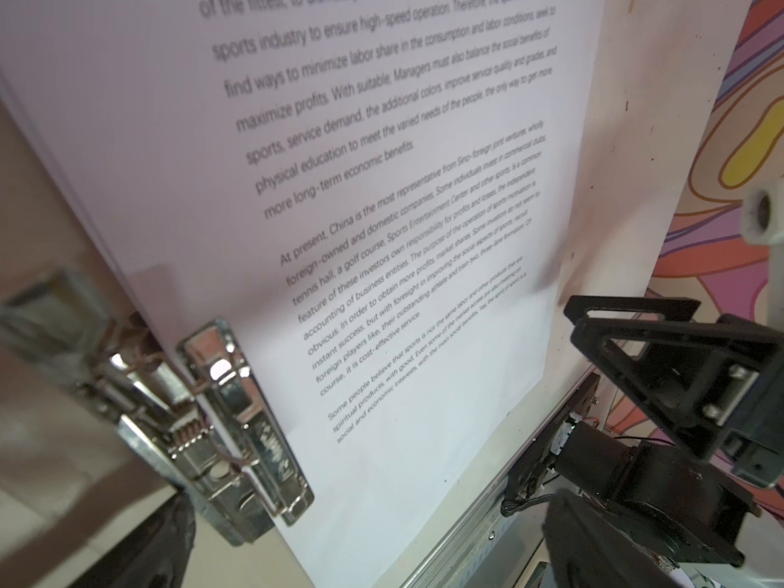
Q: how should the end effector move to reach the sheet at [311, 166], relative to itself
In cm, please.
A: The fingertips need to go 1.3 cm to the left, 7.8 cm up and 4.1 cm forward.
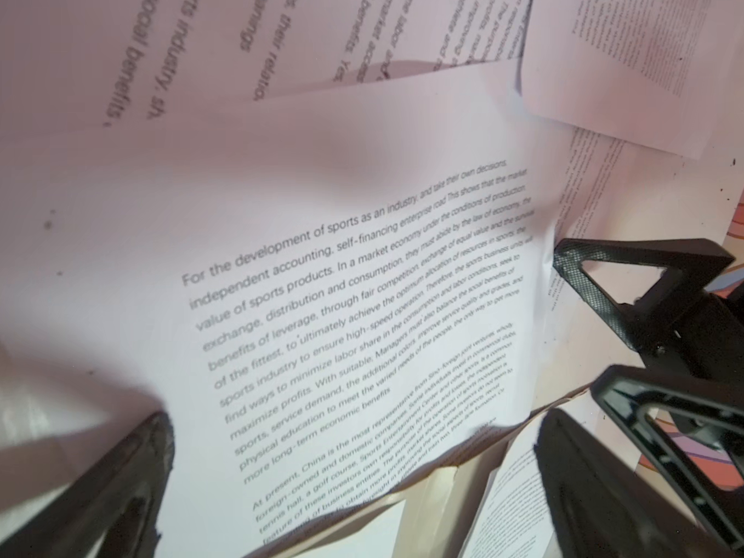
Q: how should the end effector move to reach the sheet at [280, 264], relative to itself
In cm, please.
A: The fingertips need to go 1.8 cm to the left, 3.2 cm up and 2.7 cm forward.
